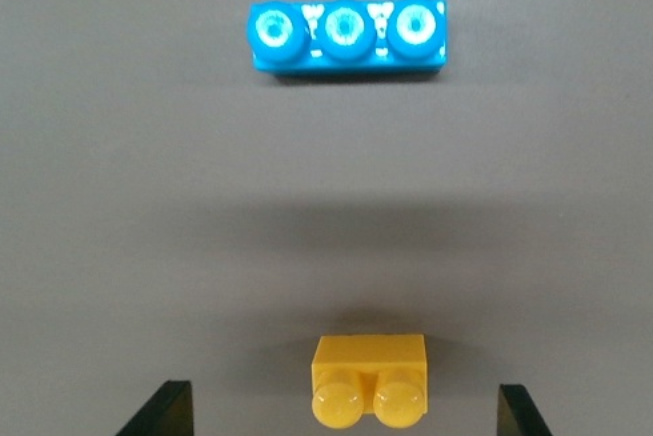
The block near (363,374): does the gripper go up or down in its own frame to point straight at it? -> Down.
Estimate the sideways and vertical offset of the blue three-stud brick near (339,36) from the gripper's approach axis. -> 0.8 cm left / 12.9 cm up.
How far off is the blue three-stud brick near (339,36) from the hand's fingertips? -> roughly 15.2 cm
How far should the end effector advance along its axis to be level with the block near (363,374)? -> Approx. 11.0 cm.
